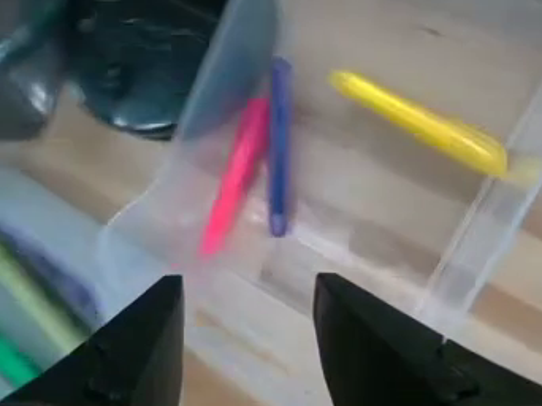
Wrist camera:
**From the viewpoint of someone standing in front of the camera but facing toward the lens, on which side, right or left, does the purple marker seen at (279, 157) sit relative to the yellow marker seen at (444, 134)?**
right

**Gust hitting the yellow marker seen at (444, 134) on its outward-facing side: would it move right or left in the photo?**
left

